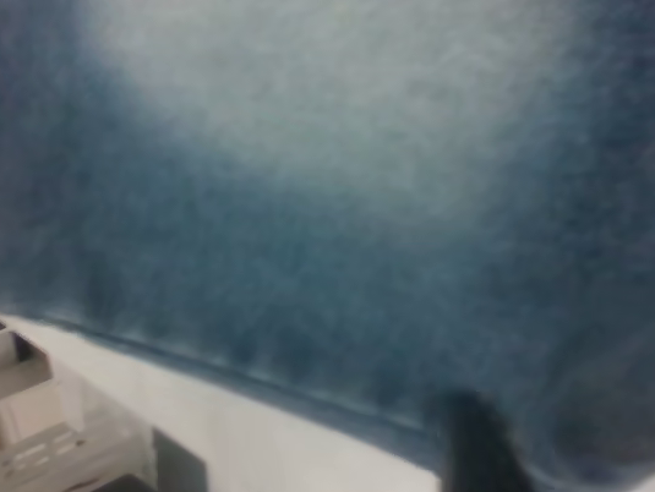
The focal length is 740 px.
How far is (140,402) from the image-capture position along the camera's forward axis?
11.37 inches

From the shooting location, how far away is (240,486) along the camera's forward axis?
9.79 inches

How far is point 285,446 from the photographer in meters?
0.219

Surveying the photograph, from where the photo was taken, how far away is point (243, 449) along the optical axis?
23.8cm

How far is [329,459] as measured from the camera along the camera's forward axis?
20.4 centimetres

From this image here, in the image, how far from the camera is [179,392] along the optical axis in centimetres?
26.0

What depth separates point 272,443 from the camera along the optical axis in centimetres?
22.4

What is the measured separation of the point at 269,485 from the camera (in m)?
0.233
